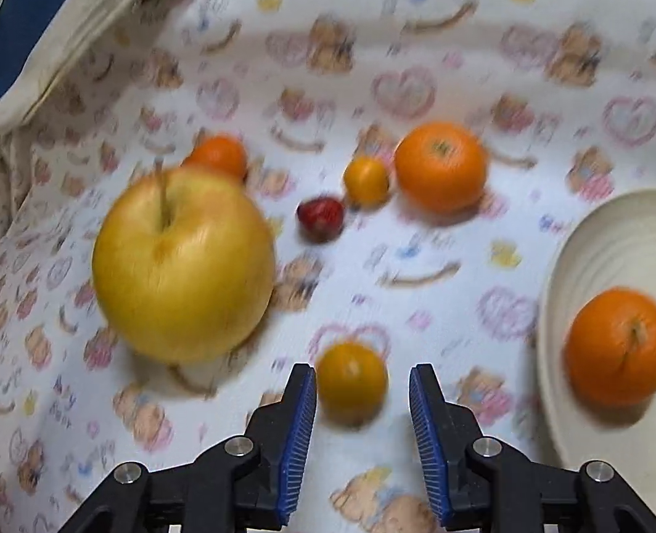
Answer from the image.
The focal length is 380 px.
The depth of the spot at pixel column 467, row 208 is 19.9 cm.
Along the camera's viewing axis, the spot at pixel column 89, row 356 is 20.2 cm out.
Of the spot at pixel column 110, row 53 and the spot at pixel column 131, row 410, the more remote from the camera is the spot at pixel column 110, row 53.
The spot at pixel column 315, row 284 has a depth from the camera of 19.2 cm.
